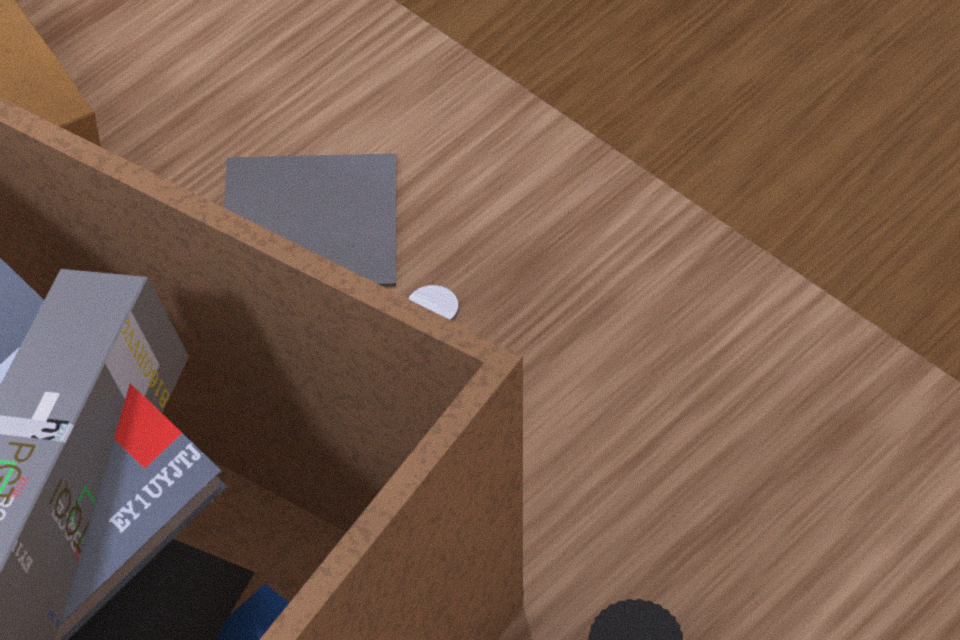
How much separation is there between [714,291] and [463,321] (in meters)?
0.117

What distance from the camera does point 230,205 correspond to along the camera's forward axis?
128.8cm

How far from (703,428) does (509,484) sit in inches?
6.52

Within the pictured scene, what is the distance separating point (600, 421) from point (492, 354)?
0.201 m

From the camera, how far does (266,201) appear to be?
128.9 centimetres

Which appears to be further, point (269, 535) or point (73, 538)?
point (269, 535)

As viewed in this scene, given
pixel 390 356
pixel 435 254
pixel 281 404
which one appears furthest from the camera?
pixel 435 254

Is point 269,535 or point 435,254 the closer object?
point 269,535

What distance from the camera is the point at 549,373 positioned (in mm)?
1225

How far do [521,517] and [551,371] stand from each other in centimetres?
14.3

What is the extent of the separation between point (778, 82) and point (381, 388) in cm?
147.2

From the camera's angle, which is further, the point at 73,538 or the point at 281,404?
the point at 281,404

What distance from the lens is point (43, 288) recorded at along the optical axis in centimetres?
117.2

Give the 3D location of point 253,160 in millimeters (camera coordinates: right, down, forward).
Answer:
(-109, -76, 1306)

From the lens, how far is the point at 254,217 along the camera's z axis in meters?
1.283

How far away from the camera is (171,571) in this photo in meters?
1.039

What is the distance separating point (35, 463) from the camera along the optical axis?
3.219 feet

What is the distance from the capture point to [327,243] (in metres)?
1.272

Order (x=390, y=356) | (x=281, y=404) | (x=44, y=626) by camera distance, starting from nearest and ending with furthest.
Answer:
(x=44, y=626)
(x=390, y=356)
(x=281, y=404)

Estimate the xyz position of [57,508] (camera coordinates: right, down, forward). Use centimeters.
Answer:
(-15.3, 6.8, 98.4)

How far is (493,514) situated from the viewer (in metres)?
1.063

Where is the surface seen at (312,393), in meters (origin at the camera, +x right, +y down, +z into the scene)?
(-0.068, 0.030, 1.102)

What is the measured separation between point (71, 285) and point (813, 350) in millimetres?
364
